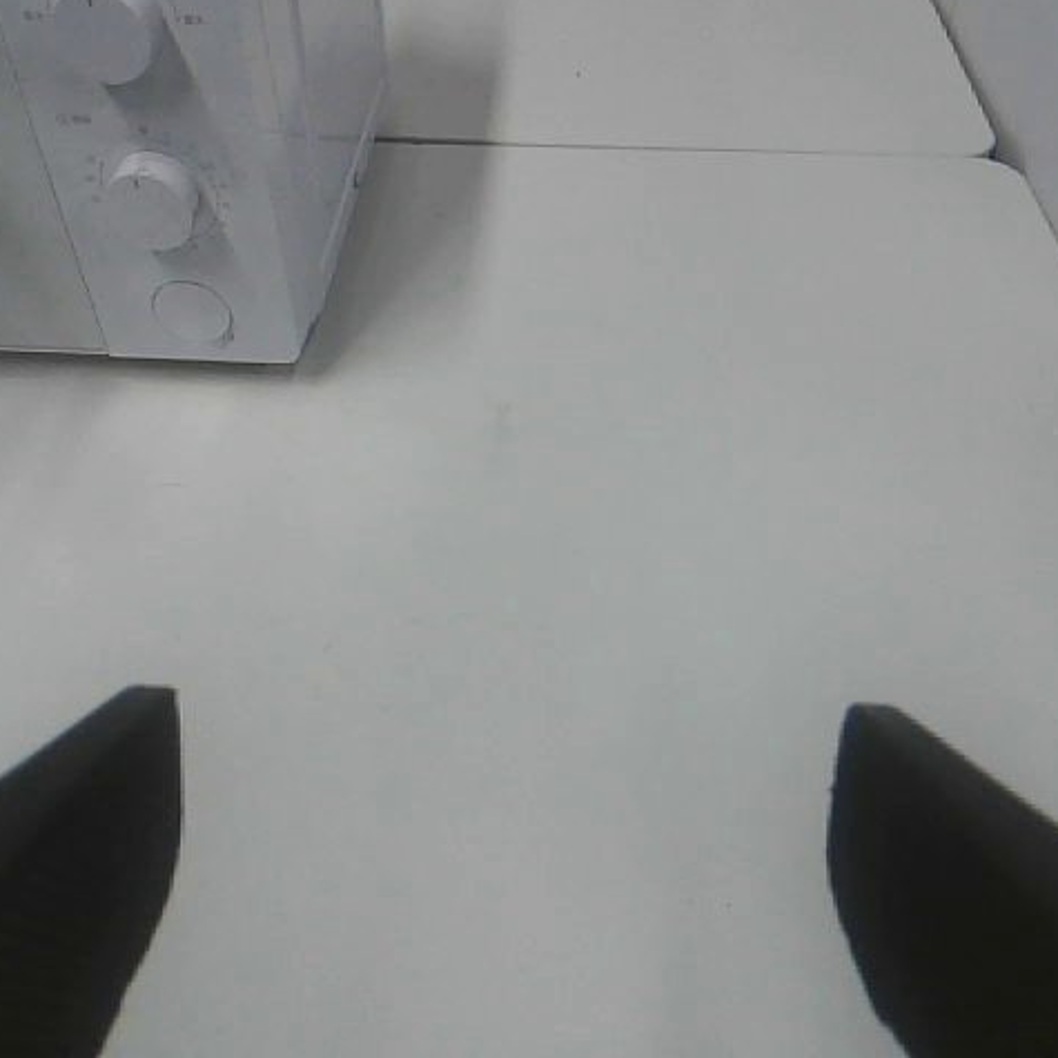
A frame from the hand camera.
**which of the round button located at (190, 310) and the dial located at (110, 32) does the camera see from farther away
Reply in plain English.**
The round button is farther.

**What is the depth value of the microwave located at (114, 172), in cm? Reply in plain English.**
The microwave located at (114, 172) sits about 46.0 centimetres away.

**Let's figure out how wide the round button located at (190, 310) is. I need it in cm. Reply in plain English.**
Around 3.5 centimetres, I'd say.

